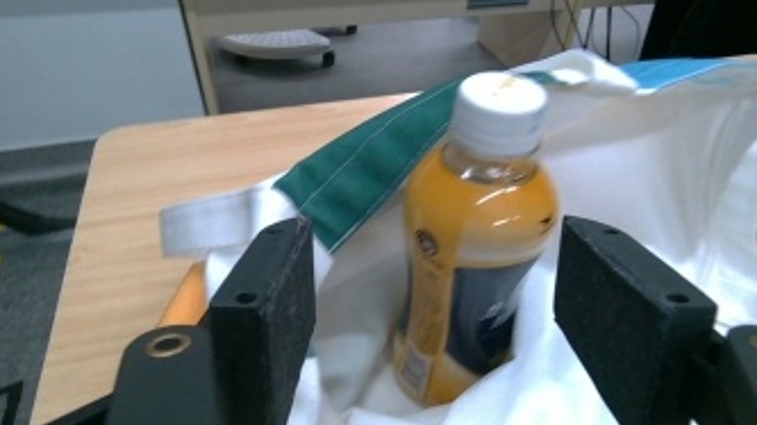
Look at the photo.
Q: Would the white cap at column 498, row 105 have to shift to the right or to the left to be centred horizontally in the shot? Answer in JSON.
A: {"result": "left"}
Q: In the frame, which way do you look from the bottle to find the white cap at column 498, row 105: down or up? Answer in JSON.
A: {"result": "up"}
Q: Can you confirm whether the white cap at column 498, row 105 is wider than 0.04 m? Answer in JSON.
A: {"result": false}
